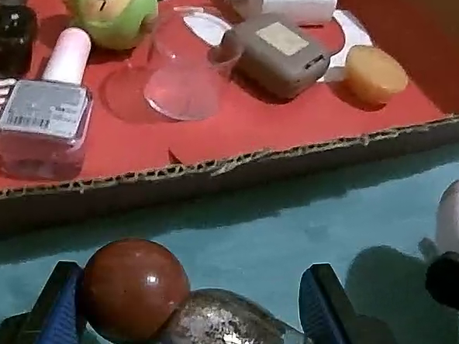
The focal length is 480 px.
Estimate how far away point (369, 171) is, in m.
0.22
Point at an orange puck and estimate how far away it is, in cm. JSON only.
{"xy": [374, 76], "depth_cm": 23.9}
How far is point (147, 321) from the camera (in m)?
0.10
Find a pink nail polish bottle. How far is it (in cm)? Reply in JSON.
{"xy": [44, 115], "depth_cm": 16.9}
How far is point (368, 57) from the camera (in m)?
0.25
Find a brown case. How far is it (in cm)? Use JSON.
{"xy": [277, 53], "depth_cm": 22.8}
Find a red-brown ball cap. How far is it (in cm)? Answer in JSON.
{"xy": [136, 290], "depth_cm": 10.2}
